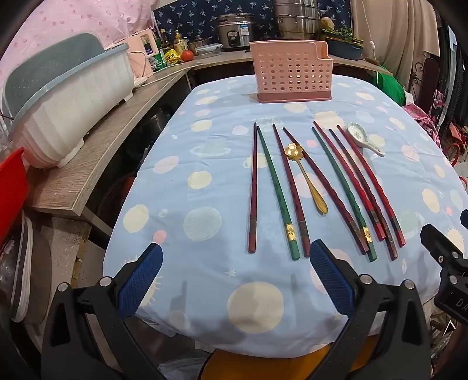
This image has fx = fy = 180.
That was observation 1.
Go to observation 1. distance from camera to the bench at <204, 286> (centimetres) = 16.1
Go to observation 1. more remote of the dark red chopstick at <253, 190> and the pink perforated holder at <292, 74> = pink perforated holder
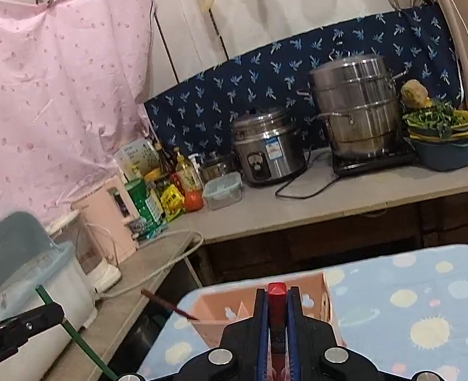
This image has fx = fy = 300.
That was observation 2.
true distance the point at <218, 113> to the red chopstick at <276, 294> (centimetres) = 132.4
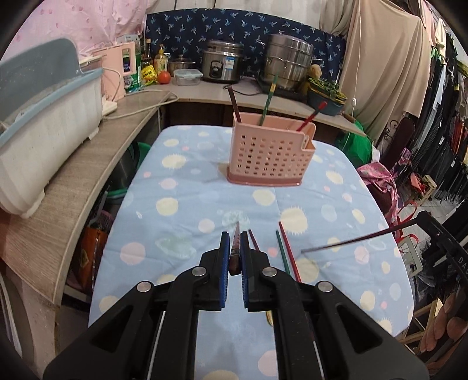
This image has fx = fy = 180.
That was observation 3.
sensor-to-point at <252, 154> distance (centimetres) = 35.7
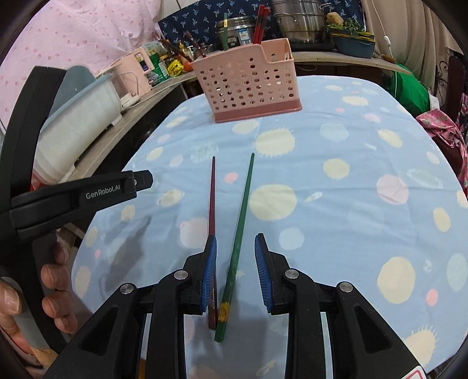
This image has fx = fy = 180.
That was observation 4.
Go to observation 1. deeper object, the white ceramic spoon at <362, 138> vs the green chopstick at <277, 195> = white ceramic spoon
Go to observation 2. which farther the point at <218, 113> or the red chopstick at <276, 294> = point at <218, 113>
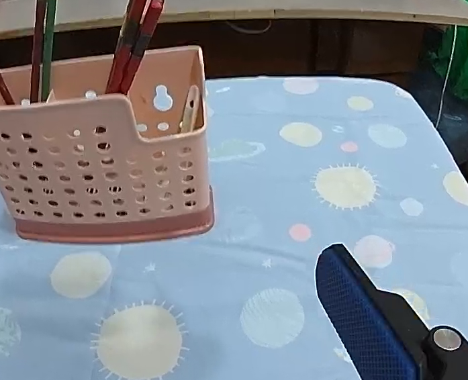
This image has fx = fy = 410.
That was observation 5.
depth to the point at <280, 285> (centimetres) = 32.3
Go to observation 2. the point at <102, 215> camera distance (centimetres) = 85.9
